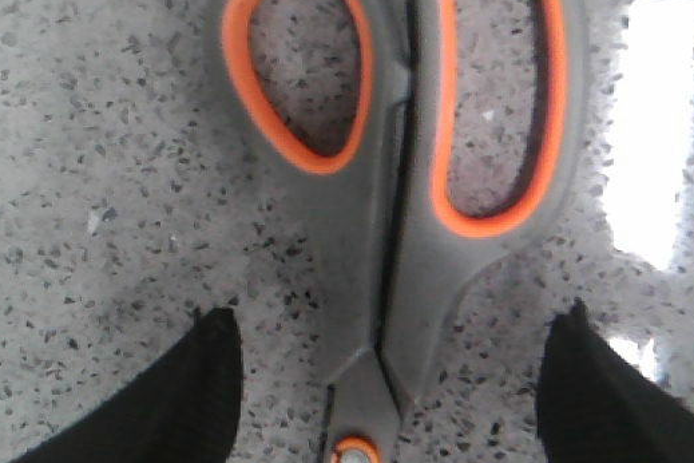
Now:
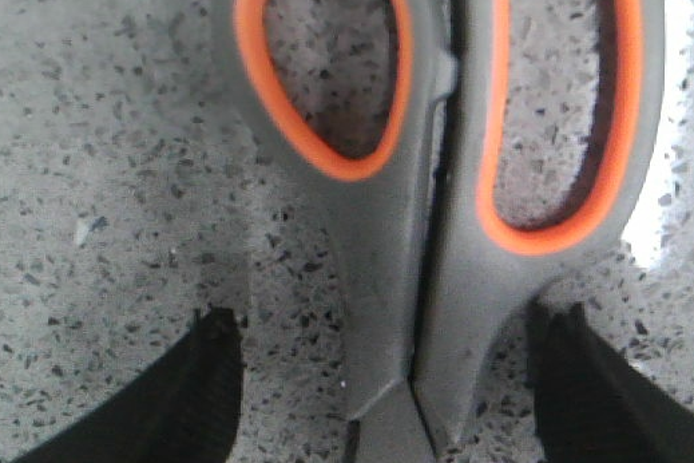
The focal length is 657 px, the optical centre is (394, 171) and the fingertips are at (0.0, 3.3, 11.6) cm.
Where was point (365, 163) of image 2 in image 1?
[335, 160]
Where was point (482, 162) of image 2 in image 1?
[434, 157]
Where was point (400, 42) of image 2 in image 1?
[363, 54]
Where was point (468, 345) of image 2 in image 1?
[425, 318]
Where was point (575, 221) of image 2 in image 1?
[517, 209]
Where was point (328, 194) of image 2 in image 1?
[304, 187]
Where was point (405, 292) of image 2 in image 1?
[371, 271]
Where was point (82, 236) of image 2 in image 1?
[94, 225]
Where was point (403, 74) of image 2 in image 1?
[365, 82]
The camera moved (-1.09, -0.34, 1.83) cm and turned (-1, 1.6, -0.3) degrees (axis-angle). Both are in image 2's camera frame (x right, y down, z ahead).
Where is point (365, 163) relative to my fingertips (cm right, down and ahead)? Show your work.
In image 1: (335, 160)
Lens distortion: small
Corrected for the turn = (335, 160) rotated by (1, -1.6, 0.3) degrees = (317, 148)
Disparity in x = 317 - 365 = -48 px
Pixels from centre = 317 - 394 = -77 px
Depth = (focal length * move right - pixels from centre * move ahead) / disparity = (657 * (-1.09) - (-77) * 1.83) / (-48) = (-716.13 - (-140.91)) / (-48) = -575.22 / (-48) = 12.0 cm
Right of the camera = (x - centre x) * depth / focal length = (365 - 394) * 12.0 / 657 = -0.5 cm
Down from the camera = (y - centre y) * depth / focal length = (163 - 171) * 12.0 / 657 = -0.1 cm
From the fingertips = (right, down, depth) - fingertips = (-0.5, -0.1, 12.0) - (0.0, 3.3, 11.6) = (-0.5, -3.4, 0.4) cm
Is that point where the fingertips would close? no
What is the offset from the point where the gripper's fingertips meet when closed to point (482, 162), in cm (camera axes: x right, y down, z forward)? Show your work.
In image 1: (434, 157)
Lens distortion: small
Corrected for the turn = (434, 157) rotated by (1, -1.6, 0.3) degrees = (416, 146)
Disparity in x = 416 - 482 = -66 px
Pixels from centre = 416 - 394 = 22 px
Depth = (focal length * move right - pixels from centre * move ahead) / disparity = (657 * (-1.09) - 22 * 1.83) / (-66) = (-716.13 - 40.26) / (-66) = -756.39 / (-66) = 11.5 cm
Right of the camera = (x - centre x) * depth / focal length = (482 - 394) * 11.5 / 657 = 1.5 cm
Down from the camera = (y - centre y) * depth / focal length = (162 - 171) * 11.5 / 657 = -0.2 cm
From the fingertips = (right, down, depth) - fingertips = (1.5, -0.2, 11.5) - (0.0, 3.3, 11.6) = (1.5, -3.5, -0.1) cm
Is that point where the fingertips would close? no
